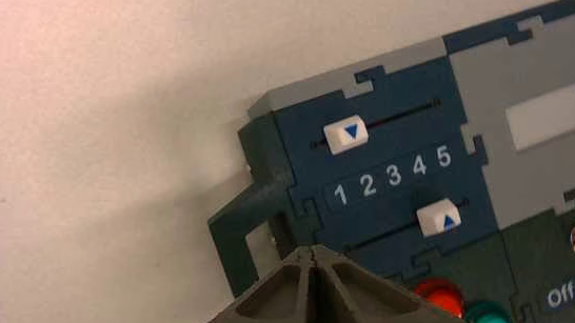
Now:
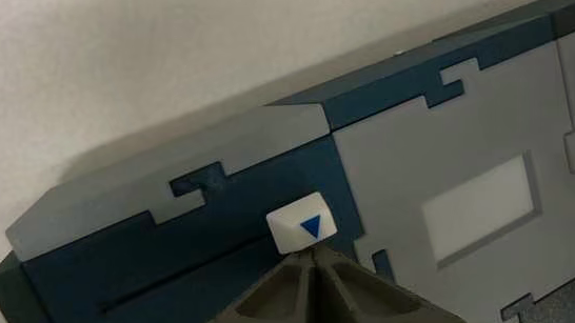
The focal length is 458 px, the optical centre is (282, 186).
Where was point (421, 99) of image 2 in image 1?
[504, 38]
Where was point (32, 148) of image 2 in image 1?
[232, 87]
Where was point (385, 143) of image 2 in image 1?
[481, 65]
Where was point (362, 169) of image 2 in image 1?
[467, 80]
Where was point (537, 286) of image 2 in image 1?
out of view
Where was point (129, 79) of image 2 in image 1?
[295, 45]
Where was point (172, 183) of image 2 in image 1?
[355, 75]
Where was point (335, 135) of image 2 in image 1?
[450, 56]
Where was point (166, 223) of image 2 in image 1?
[352, 98]
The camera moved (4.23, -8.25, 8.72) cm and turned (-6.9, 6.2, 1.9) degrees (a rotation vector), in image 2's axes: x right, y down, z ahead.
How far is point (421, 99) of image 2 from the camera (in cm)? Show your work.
Same point in image 1: (504, 38)
Lens distortion: small
Without the rotation = (504, 38) rotated by (6.9, -6.2, -1.9) degrees = (449, -24)
Parallax in y = -24 − 99 = -123 px
Pixels from centre = -24 − 186 = -210 px
Depth = (focal length × move down − pixels from centre × move ahead) / parallax = (458 × (-8.25) − (-210) × 8.72) / (-123) = (-3778.5 − (-1831.2)) / (-123) = -1947.3 / (-123) = 15.8 cm
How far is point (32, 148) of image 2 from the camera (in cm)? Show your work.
Same point in image 1: (232, 87)
Lens distortion: small
Without the rotation = (232, 87) rotated by (6.9, -6.2, -1.9) degrees = (174, 28)
Parallax in x = 174 − 32 = 142 px
Pixels from centre = 174 − 282 = -108 px
Depth = (focal length × move right − pixels from centre × move ahead) / parallax = (458 × 4.23 − (-108) × 8.72) / 142 = (1937.34 − (-941.76)) / 142 = 2879.1 / 142 = 20.3 cm
